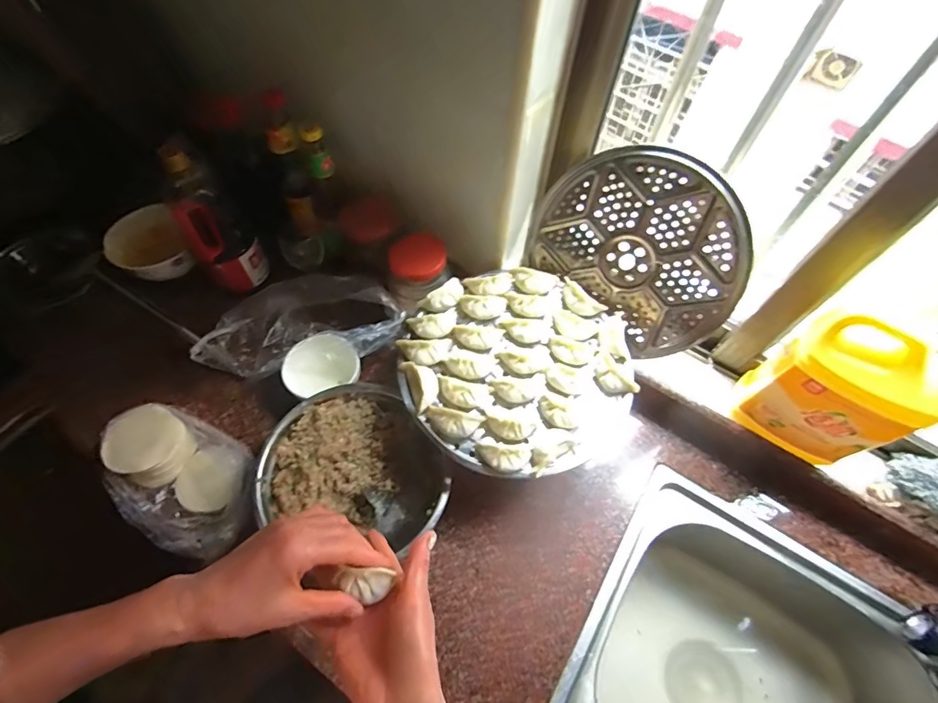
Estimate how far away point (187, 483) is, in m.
0.564
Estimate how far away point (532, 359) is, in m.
0.576
